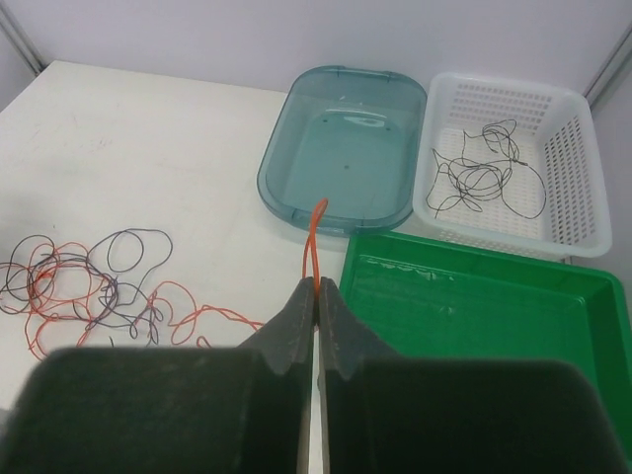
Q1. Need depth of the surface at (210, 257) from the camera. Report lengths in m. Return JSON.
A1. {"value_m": 0.621}

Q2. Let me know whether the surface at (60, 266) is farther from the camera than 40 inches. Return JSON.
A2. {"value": false}

